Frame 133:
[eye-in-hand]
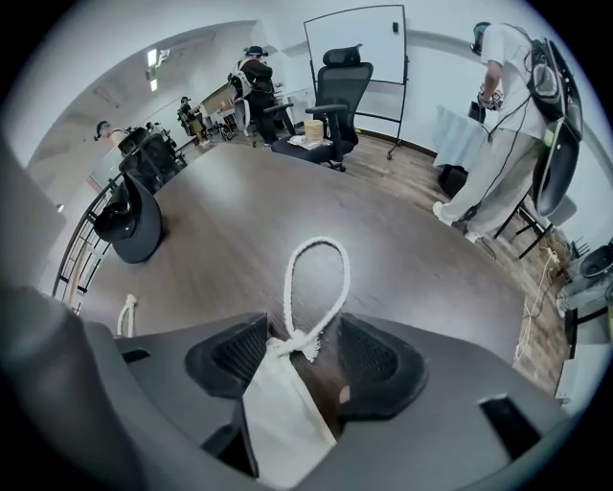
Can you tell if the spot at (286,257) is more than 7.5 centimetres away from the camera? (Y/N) Y
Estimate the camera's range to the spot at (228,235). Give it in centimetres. The distance between the lens and the spot at (228,235) is 16.7 centimetres.
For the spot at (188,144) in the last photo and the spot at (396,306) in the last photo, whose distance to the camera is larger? Between the spot at (188,144) in the last photo and the spot at (396,306) in the last photo, the object deeper in the scene is the spot at (188,144) in the last photo.
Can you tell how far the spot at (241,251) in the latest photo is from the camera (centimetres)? The spot at (241,251) in the latest photo lies at roughly 15.0 centimetres from the camera.
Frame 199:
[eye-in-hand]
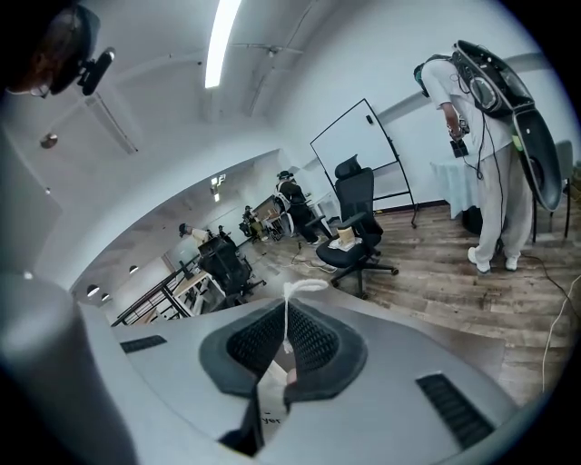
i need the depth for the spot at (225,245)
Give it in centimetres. From where the picture was taken, the spot at (225,245) is about 164.7 centimetres away.
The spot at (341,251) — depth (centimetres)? Relative to the camera, the spot at (341,251) sits at a depth of 109.9 centimetres.
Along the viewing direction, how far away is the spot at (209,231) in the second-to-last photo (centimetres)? In camera coordinates, the spot at (209,231) in the second-to-last photo has a depth of 17.8 centimetres.
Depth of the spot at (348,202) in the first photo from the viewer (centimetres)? The camera depth at the spot at (348,202) in the first photo is 16.0 centimetres.
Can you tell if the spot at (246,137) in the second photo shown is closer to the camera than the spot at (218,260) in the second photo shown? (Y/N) N
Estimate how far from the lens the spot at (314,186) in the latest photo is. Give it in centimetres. The distance between the camera and the spot at (314,186) in the latest photo comes out to 300.6 centimetres.
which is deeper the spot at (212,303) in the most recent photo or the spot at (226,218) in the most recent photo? Seen from the camera, of the spot at (212,303) in the most recent photo and the spot at (226,218) in the most recent photo the further one is the spot at (226,218) in the most recent photo.
